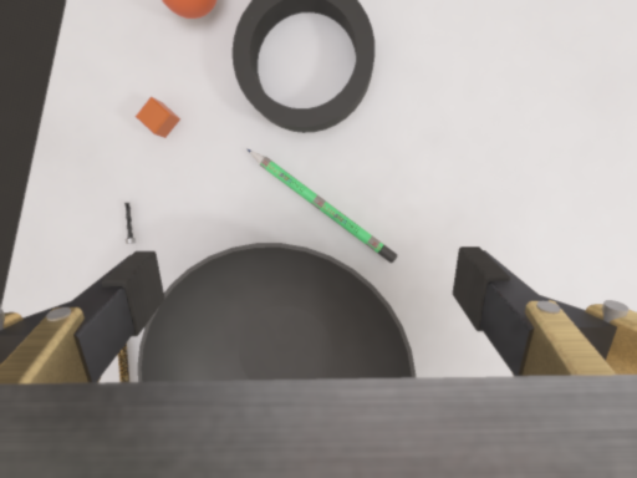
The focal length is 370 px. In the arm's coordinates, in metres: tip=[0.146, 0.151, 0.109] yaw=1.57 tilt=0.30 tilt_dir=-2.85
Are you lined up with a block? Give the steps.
Block: at (157, 117)
Where the gripper would land: (332, 229)
Gap right in the image ≈ -0.130 m
Gap up in the image ≈ 0.088 m
Image right, in the arm's axes = (cos(yaw), sin(yaw)) = (cos(1.57), sin(1.57)) = (0.001, 1.000)
Image up, in the arm's axes = (-sin(yaw), cos(yaw)) = (-1.000, 0.001)
Move = gap right · image right + gap up · image up = -0.130 · (0.001, 1.000) + 0.088 · (-1.000, 0.001) = (-0.088, -0.130) m
Target = tip + move = (0.146, 0.151) + (-0.088, -0.130) = (0.058, 0.021) m
Length of the move = √((-0.088)² + (-0.130)²) = 0.157 m
Lined up (within 0.02 m)? 0.157 ≥ 0.02, so no
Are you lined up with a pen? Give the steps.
Pen: at (325, 207)
Where the gripper would land: (332, 229)
Gap right in the image ≈ -0.005 m
Gap up in the image ≈ 0.018 m
Image right, in the arm's axes = (cos(yaw), sin(yaw)) = (cos(1.57), sin(1.57)) = (0.001, 1.000)
Image up, in the arm's axes = (-sin(yaw), cos(yaw)) = (-1.000, 0.001)
Move = gap right · image right + gap up · image up = -0.005 · (0.001, 1.000) + 0.018 · (-1.000, 0.001) = (-0.018, -0.005) m
Target = tip + move = (0.146, 0.151) + (-0.018, -0.005) = (0.128, 0.146) m
Length of the move = √((-0.018)² + (-0.005)²) = 0.019 m
Lined up (within 0.02 m)? 0.019 < 0.02, so yes
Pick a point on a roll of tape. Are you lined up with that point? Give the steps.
Roll of tape: at (255, 35)
Where the gripper would land: (332, 229)
Gap right in the image ≈ -0.053 m
Gap up in the image ≈ 0.143 m
Image right, in the arm's axes = (cos(yaw), sin(yaw)) = (cos(1.57), sin(1.57)) = (0.001, 1.000)
Image up, in the arm's axes = (-sin(yaw), cos(yaw)) = (-1.000, 0.001)
Move = gap right · image right + gap up · image up = -0.053 · (0.001, 1.000) + 0.143 · (-1.000, 0.001) = (-0.143, -0.053) m
Target = tip + move = (0.146, 0.151) + (-0.143, -0.053) = (0.003, 0.098) m
Length of the move = √((-0.143)² + (-0.053)²) = 0.153 m
Lined up (within 0.02 m)? 0.153 ≥ 0.02, so no
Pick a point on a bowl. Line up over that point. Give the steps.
Bowl: at (273, 321)
Where the gripper would land: (332, 229)
Gap right in the image ≈ -0.050 m
Gap up in the image ≈ -0.075 m
Image right, in the arm's axes = (cos(yaw), sin(yaw)) = (cos(1.57), sin(1.57)) = (0.001, 1.000)
Image up, in the arm's axes = (-sin(yaw), cos(yaw)) = (-1.000, 0.001)
Move = gap right · image right + gap up · image up = -0.050 · (0.001, 1.000) + (-0.075) · (-1.000, 0.001) = (0.075, -0.050) m
Target = tip + move = (0.146, 0.151) + (0.075, -0.050) = (0.221, 0.101) m
Length of the move = √(0.075² + (-0.050)²) = 0.090 m
Lined up already (within 0.02 m)? 0.090 ≥ 0.02, so no
